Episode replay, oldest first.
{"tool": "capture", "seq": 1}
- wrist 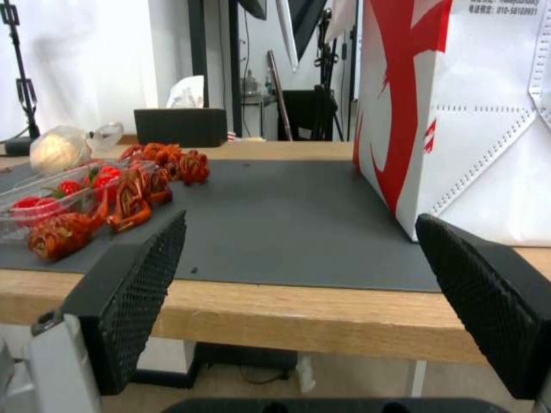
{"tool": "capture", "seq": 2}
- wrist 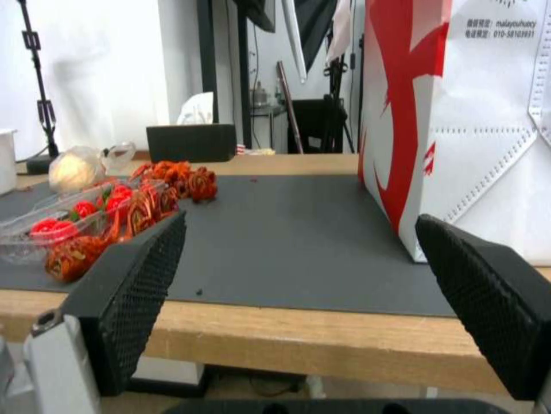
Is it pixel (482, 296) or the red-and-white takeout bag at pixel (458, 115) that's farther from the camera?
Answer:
the red-and-white takeout bag at pixel (458, 115)
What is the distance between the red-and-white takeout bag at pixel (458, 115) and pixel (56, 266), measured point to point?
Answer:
14.9 in
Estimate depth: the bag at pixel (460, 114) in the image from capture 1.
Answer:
9.4 in
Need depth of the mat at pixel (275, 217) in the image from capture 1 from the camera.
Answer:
13.0 in
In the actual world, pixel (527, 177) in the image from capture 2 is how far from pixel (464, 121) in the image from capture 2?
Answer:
2.8 in
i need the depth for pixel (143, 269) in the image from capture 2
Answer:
3.4 in
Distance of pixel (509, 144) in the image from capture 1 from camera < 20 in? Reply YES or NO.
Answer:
YES
